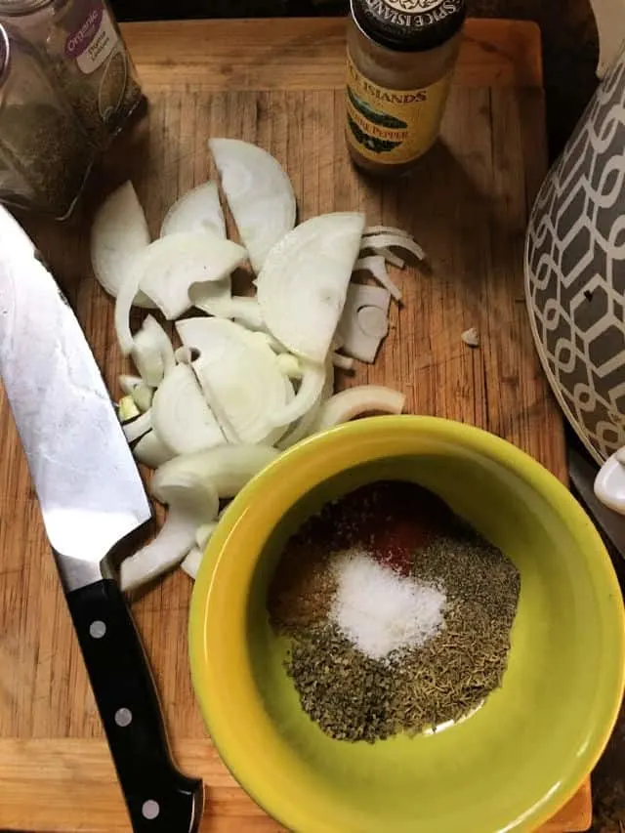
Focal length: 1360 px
How wide is the white salt pile, so I know how far to open the claw? Report lengths in mm. Return JSON.

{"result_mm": 47}

I want to know how far the white salt pile located at (384, 606) is from the spice jar label located at (393, 117). Report lengths in mm. Return JSON.

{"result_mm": 208}

What's the sliced onion located at (310, 282)'s width? Report lengths in mm. Return JSON.

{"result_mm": 38}

